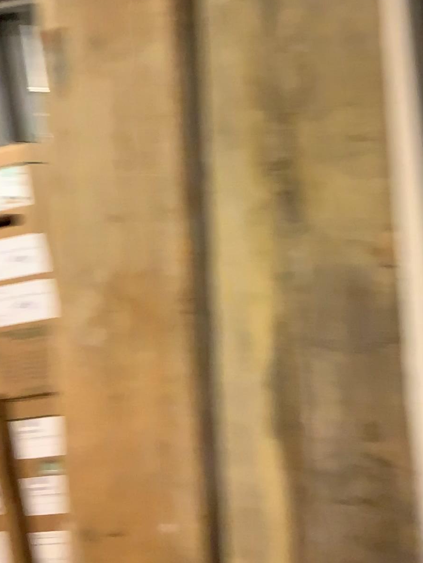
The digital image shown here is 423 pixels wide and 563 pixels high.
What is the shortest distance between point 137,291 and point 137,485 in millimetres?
305

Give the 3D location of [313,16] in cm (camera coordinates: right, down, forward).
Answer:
(14, -38, 104)

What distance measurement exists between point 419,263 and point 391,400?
0.66 ft

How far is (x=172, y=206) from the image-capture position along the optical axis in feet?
3.75

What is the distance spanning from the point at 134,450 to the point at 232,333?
10.9 inches

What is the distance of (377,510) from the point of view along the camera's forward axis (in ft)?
3.43

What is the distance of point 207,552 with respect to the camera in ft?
3.66

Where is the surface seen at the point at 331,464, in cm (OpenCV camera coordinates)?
(16, 25, 102)

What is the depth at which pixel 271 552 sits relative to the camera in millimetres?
1060

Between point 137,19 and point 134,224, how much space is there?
1.07 feet

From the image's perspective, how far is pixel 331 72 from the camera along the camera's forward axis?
1.03 meters

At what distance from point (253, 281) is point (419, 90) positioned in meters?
0.39

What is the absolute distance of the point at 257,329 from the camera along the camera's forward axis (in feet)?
3.50

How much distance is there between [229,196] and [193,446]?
0.37 m

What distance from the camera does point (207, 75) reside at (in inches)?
43.1

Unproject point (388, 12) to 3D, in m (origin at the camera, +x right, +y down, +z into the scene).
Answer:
(0.24, -0.36, 0.99)

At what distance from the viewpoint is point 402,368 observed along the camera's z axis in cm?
100

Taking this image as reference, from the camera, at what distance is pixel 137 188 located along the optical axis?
1187 millimetres
